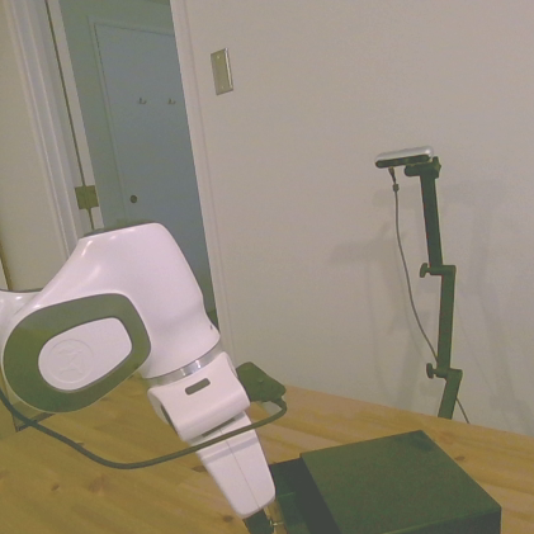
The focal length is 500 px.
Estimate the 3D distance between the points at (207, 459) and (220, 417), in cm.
3.4
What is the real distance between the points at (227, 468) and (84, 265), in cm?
19.7
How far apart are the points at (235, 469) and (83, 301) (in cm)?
17.7
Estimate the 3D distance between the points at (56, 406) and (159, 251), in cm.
14.5
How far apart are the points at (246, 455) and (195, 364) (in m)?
0.088
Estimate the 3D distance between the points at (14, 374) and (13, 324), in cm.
3.9
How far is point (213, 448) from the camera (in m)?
0.395
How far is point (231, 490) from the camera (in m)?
0.395
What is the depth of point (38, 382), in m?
0.367
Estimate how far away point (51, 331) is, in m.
0.364
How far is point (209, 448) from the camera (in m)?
0.395
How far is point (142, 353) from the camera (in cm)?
39.9
